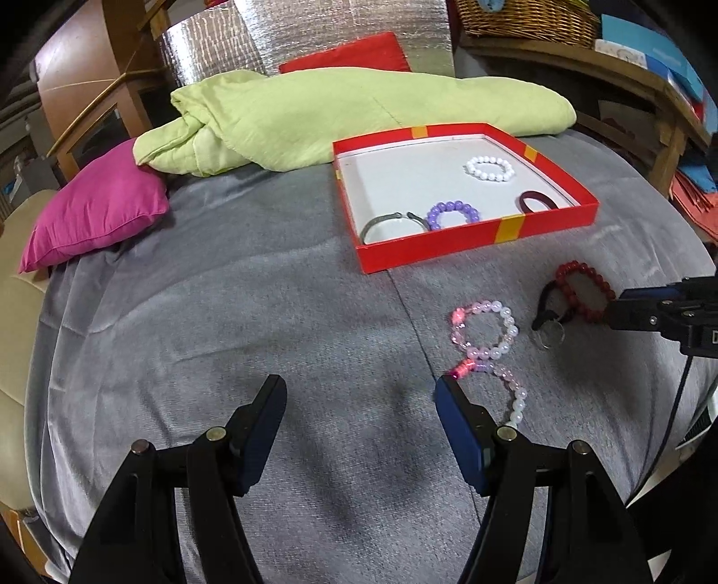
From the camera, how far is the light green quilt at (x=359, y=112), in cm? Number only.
35.3

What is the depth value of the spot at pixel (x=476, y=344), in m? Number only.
0.169

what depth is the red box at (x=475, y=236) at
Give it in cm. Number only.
20.8

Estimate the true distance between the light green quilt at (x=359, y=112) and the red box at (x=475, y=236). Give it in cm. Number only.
30.2

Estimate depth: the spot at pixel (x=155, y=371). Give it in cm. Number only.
20.7

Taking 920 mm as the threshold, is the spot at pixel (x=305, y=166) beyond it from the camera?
Nope

